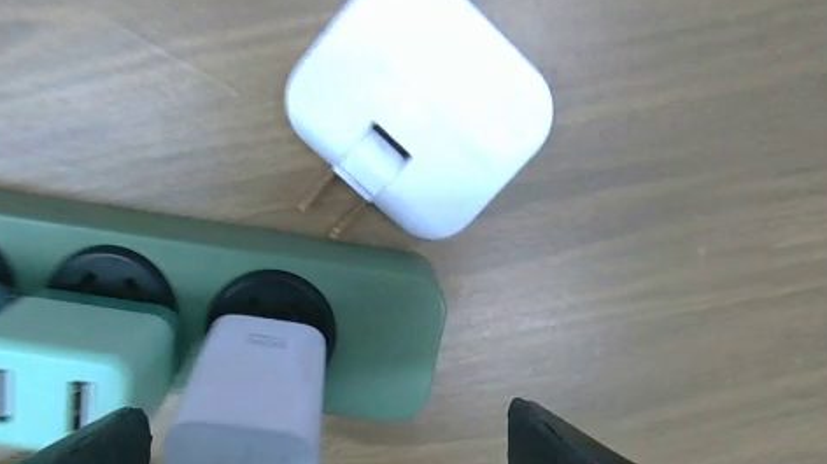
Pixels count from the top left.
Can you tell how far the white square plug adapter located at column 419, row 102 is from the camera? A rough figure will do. 190mm
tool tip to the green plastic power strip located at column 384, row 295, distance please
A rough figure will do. 56mm
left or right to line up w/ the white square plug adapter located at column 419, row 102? Right
